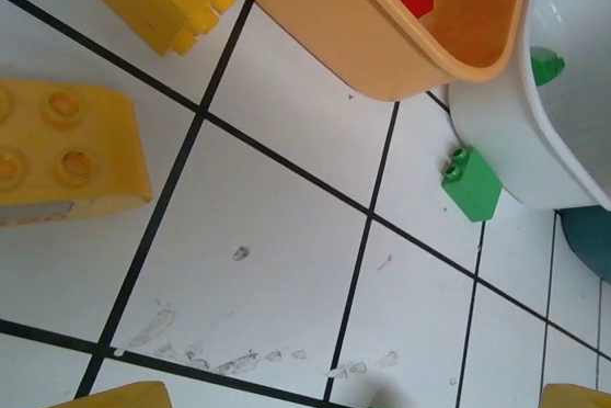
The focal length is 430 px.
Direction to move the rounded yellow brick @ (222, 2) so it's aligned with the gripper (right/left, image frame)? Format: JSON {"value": "right"}
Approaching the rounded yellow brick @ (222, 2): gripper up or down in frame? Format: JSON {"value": "up"}
